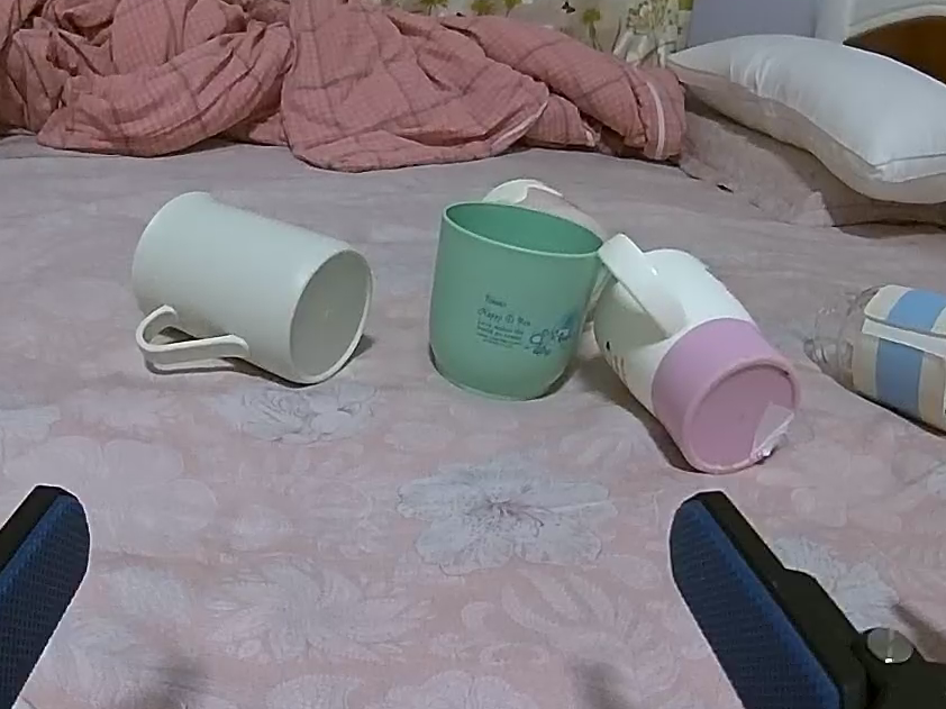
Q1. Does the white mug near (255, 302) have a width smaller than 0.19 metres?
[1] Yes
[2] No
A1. 1

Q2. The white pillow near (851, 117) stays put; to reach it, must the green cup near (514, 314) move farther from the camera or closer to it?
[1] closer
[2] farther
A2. 2

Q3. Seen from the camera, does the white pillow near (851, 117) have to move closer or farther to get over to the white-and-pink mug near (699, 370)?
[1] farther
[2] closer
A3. 2

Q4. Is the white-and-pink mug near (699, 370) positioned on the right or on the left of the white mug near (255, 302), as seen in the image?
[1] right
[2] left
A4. 1

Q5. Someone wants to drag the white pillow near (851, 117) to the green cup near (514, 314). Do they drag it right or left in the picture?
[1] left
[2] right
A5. 1

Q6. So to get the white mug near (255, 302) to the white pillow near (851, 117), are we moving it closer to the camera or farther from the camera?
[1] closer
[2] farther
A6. 2

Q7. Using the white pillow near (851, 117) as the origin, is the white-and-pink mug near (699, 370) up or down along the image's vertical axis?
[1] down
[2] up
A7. 1

